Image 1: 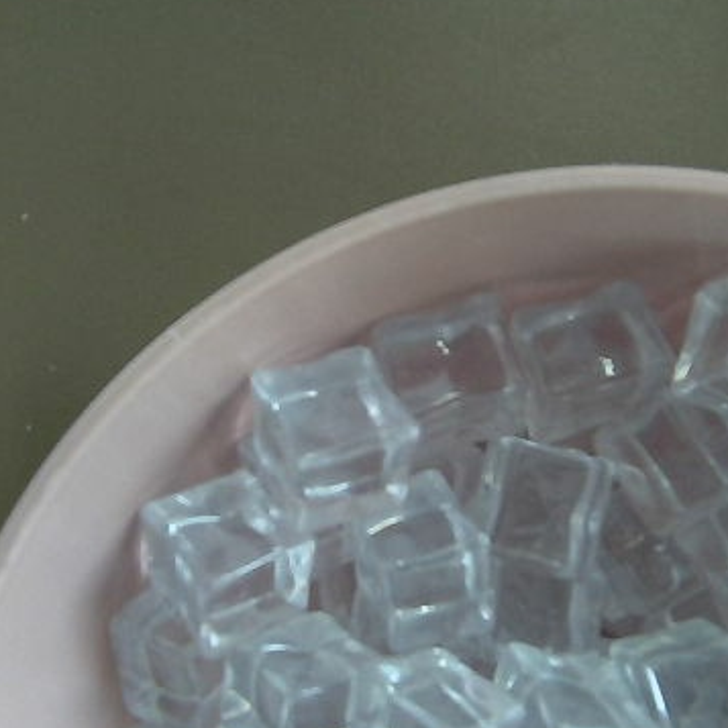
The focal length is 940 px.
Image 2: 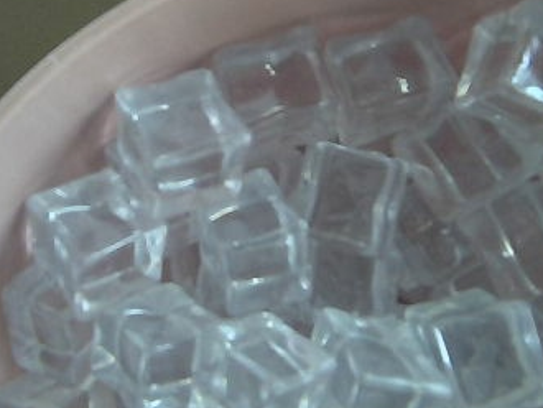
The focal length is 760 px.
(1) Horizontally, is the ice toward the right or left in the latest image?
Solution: left
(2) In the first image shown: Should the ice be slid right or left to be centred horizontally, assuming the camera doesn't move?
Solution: right
